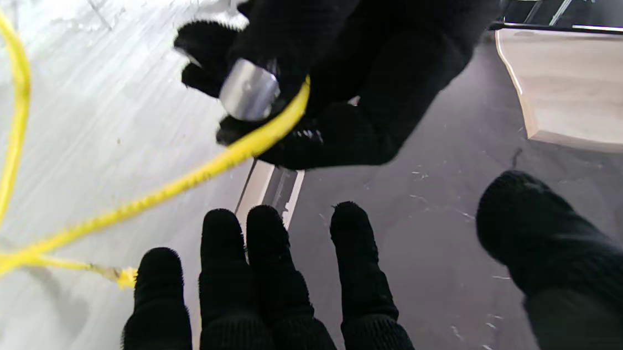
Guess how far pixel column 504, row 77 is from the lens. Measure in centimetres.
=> 75.6 centimetres.
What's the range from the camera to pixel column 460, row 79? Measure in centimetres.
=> 75.6 centimetres.
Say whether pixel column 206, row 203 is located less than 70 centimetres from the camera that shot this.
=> Yes.
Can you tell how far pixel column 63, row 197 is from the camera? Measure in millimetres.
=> 189 millimetres.
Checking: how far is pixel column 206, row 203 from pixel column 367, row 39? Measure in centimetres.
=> 32.9 centimetres.
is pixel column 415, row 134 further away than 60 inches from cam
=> No.
